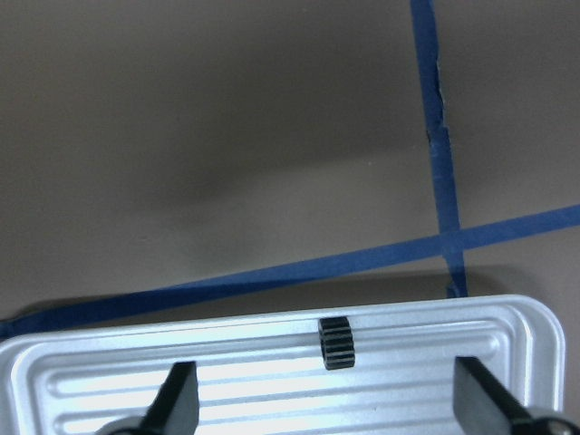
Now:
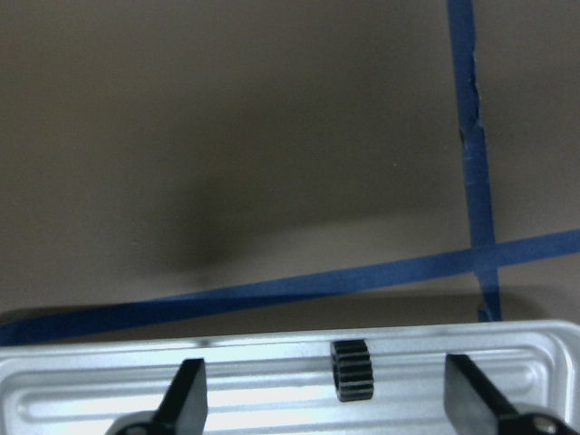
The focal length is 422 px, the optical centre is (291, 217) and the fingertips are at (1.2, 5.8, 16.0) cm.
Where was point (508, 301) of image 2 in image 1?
[473, 279]
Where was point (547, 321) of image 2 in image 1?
[507, 295]
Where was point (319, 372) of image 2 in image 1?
[309, 346]
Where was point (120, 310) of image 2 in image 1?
[133, 298]
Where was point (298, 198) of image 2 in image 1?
[285, 194]
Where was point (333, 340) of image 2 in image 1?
[320, 317]
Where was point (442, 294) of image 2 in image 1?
[414, 274]
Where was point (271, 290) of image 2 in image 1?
[265, 276]
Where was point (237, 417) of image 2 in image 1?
[238, 387]
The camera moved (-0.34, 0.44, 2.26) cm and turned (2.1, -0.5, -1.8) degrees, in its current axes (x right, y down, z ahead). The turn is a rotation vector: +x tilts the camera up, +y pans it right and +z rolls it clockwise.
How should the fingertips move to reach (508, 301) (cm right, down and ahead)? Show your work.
Same point in image 1: (473, 279)
Lens distortion: small
Without the rotation = (473, 279) rotated by (-2.1, 0.5, 1.8) degrees = (476, 301)
Shift in x = 476 − 508 = -32 px
Pixels from centre = 476 − 291 = 185 px
Depth = (focal length × move right − pixels from centre × move ahead) / shift = (422 × (-0.34) − 185 × 2.26) / (-32) = (-143.48 − 418.1) / (-32) = -561.58 / (-32) = 17.5 cm
Right of the camera = (x − centre x) × depth / focal length = (508 − 291) × 17.5 / 422 = 9.0 cm
Down from the camera = (y − centre y) × depth / focal length = (301 − 217) × 17.5 / 422 = 3.5 cm
Offset = (right, down, depth) − fingertips = (9.0, 3.5, 17.5) − (1.2, 5.8, 16.0) = (7.8, -2.3, 1.5) cm
If I closed now, would that point be between the fingertips? no
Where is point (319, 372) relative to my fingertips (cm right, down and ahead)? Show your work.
Same point in image 1: (309, 346)
Lens distortion: small, but the shift is too small to rely on once the turn is undone
Depth ≈ 16.8 cm
Right of the camera = (x − centre x) × depth / focal length = (319 − 291) × 16.8 / 422 = 1.1 cm
Down from the camera = (y − centre y) × depth / focal length = (372 − 217) × 16.8 / 422 = 6.2 cm
Offset = (right, down, depth) − fingertips = (1.1, 6.2, 16.8) − (1.2, 5.8, 16.0) = (-0.1, 0.4, 0.8) cm
If I closed now, would that point be between the fingertips? maybe
